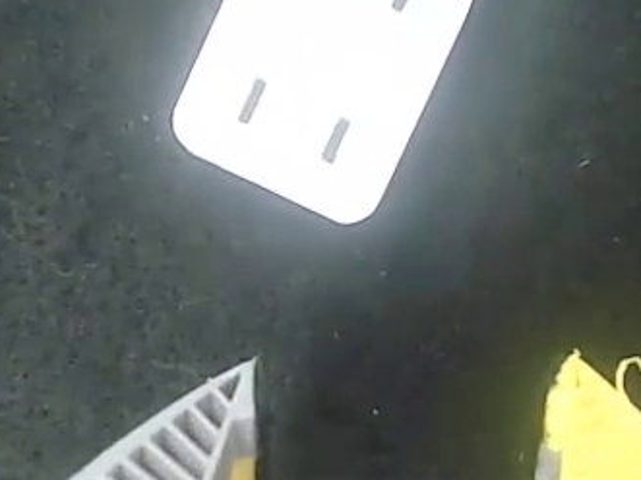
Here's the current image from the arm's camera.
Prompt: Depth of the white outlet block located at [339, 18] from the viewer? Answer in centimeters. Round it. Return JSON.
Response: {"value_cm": 11}

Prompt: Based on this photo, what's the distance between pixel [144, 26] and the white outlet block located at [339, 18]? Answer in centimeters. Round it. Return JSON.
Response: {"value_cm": 4}

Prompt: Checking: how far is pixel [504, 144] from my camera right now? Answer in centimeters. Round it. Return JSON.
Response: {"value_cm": 13}

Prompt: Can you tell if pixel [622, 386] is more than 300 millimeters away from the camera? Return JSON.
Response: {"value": false}

